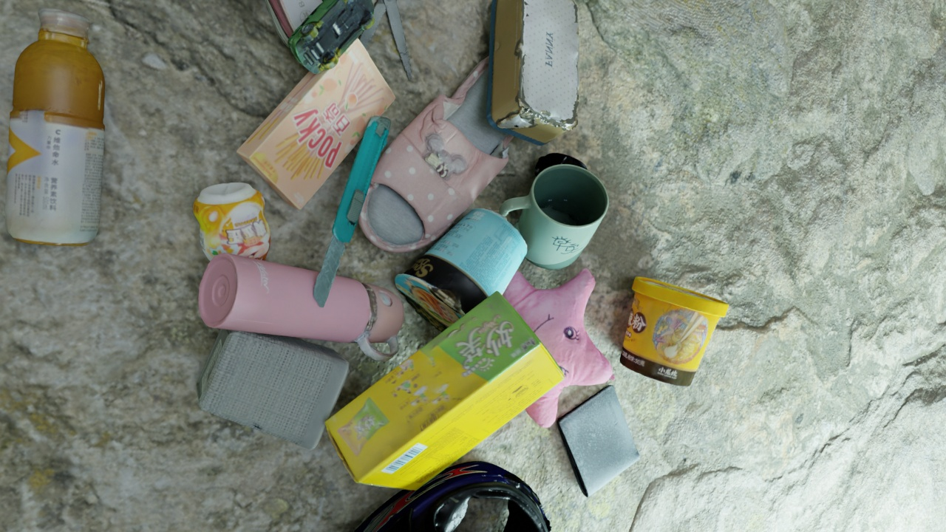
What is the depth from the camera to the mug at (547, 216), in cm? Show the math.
Edges: (525, 257), (606, 190)
Actual size across the line of sight: about 11.7 cm
Size in pixels = sqrt((606 - 525)^2 + (257 - 190)^2) = 105 px
Focal length: about 680 px
Distance = focal length * actual size / size in pixels = 680 * 11.7 / 105 = 75.8 cm
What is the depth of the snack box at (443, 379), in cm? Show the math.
Edges: (349, 471), (534, 332)
Actual size across the line of sight: about 23.1 cm
Size in pixels = sqrt((534 - 349)^2 + (471 - 332)^2) = 231 px
Distance = focal length * actual size / size in pixels = 680 * 23.1 / 231 = 68.0 cm
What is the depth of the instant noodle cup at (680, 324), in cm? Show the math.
Edges: (632, 284), (725, 315)
Actual size across the line of sight: about 12.5 cm
Size in pixels = sqrt((725 - 632)^2 + (315 - 284)^2) = 98 px
Distance = focal length * actual size / size in pixels = 680 * 12.5 / 98 = 86.7 cm
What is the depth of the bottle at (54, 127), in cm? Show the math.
Edges: (63, 11), (51, 244)
Actual size across the line of sight: about 19.3 cm
Size in pixels = sqrt((63 - 51)^2 + (244 - 11)^2) = 233 px
Distance = focal length * actual size / size in pixels = 680 * 19.3 / 233 = 56.3 cm
